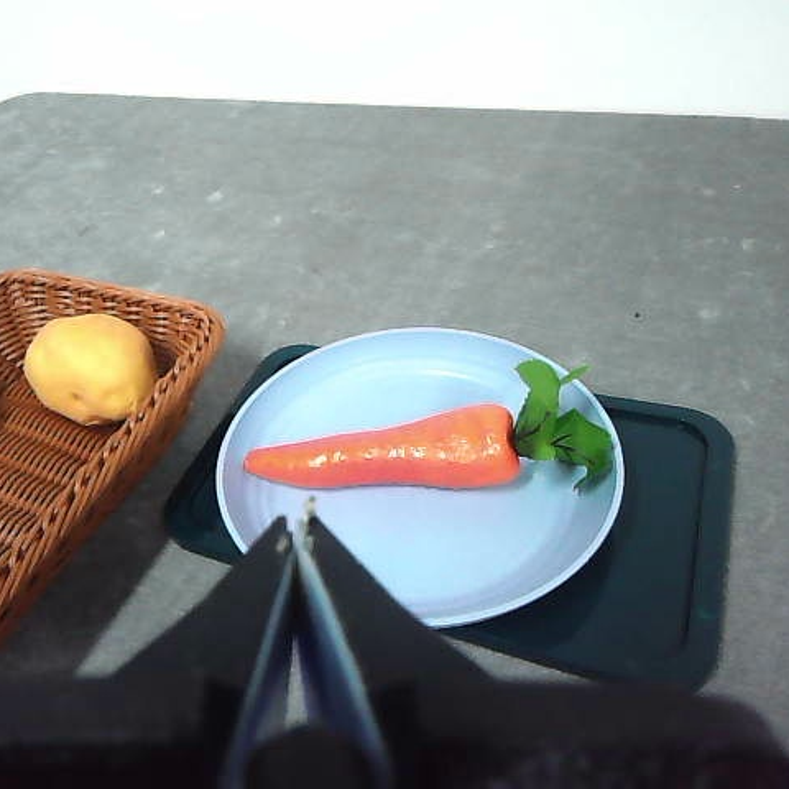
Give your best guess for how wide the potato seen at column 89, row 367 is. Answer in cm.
The potato seen at column 89, row 367: about 7.5 centimeters.

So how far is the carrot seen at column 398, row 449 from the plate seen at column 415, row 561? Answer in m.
Somewhere around 0.055 meters.

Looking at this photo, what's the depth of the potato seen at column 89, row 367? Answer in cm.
Close to 40.0 centimeters.

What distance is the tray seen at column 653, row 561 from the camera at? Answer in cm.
The tray seen at column 653, row 561 sits about 34.1 centimeters away.

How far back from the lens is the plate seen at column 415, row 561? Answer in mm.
It's 354 millimeters away.

